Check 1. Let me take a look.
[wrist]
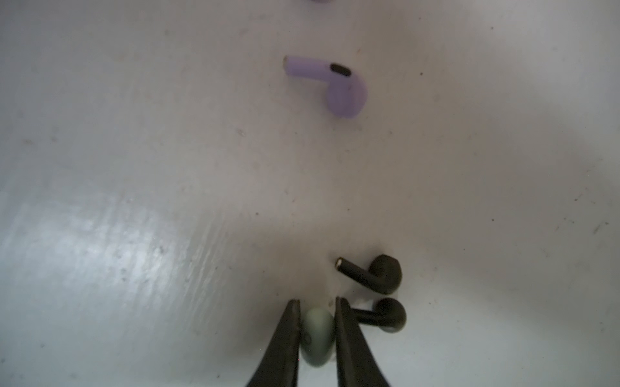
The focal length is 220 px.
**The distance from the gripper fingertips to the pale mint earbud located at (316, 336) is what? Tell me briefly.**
The pale mint earbud located at (316, 336) is 1.1cm away.

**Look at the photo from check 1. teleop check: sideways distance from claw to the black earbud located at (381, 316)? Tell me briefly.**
It's 3.2cm to the right.

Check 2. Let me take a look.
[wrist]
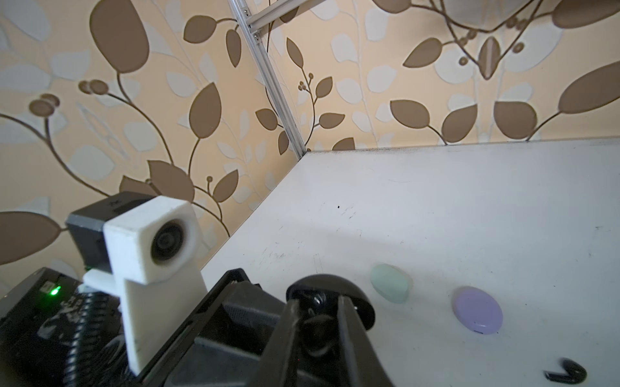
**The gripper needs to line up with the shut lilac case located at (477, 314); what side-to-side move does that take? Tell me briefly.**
Best guess: 19.6cm to the right.

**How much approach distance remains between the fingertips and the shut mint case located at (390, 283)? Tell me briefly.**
Approximately 16.7cm.

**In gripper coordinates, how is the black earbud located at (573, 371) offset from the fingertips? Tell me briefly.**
It's 25.4cm to the right, 16.1cm down and 5.0cm forward.

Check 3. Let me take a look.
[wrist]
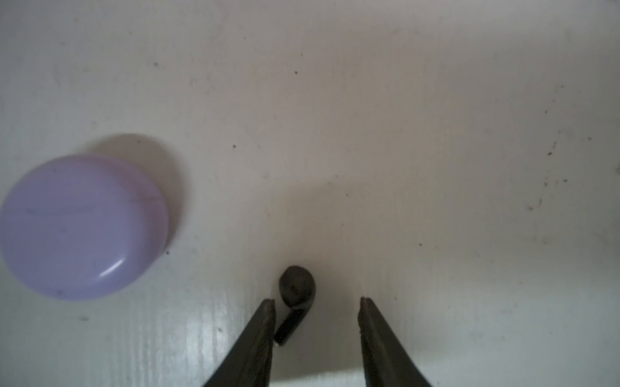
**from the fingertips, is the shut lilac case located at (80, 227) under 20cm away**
yes

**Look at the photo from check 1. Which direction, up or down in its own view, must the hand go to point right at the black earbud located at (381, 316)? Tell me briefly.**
Shift down.

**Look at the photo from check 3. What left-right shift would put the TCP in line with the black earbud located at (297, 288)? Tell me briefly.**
Just about 0.8cm to the left.

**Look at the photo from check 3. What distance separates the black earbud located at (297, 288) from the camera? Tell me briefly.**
I'd estimate 9.6cm.

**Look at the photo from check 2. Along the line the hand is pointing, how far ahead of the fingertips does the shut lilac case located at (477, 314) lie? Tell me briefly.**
10.7cm or so.

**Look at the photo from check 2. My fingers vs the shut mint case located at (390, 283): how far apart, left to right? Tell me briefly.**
Probably 11.1cm to the right.

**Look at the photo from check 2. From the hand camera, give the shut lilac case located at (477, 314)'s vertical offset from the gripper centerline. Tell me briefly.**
Around 16.2cm down, I think.

